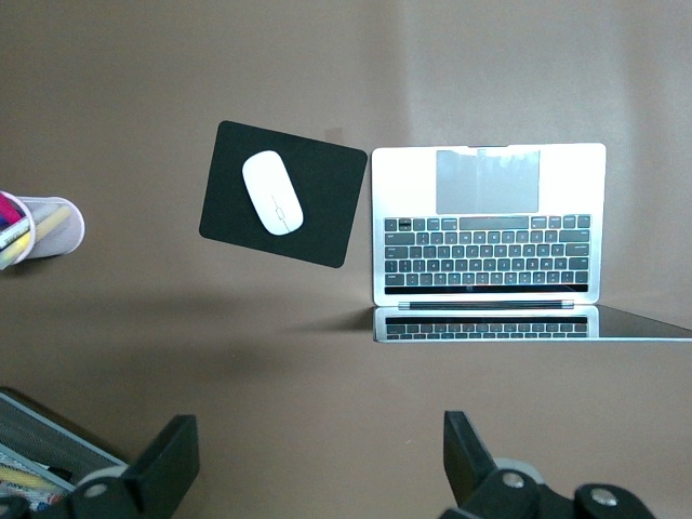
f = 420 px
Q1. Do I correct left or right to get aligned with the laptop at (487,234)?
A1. right

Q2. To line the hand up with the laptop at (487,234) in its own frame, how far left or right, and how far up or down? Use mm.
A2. 193 right / 68 up

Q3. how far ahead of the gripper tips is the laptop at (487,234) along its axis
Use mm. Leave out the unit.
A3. 401

